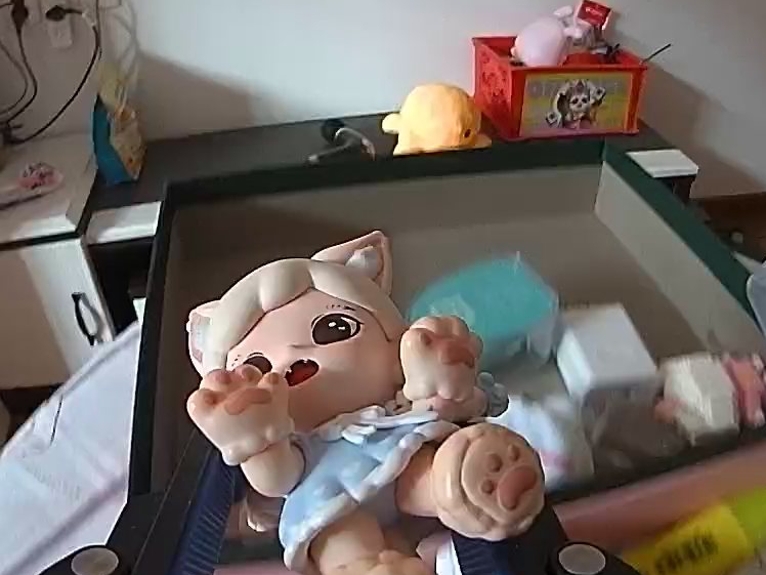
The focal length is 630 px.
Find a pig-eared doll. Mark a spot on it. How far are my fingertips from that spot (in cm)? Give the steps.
Where the fingertips would meet: at (329, 444), depth ≈ 13.1 cm
Pig-eared doll: at (352, 415), depth ≈ 9.6 cm
Ahead = object depth - fingertip depth = 9.6 - 13.1 = -3.5 cm
Right of the fingertips ≈ 0.4 cm
Down from the fingertips ≈ -1.4 cm
Distance = sqrt(ahead^2 + right^2 + down^2) = sqrt((-3.5)^2 + 0.4^2 + (-1.4)^2) = 3.8 cm
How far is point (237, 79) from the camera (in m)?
1.268
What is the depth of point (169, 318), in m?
0.292
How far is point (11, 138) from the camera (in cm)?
121.8
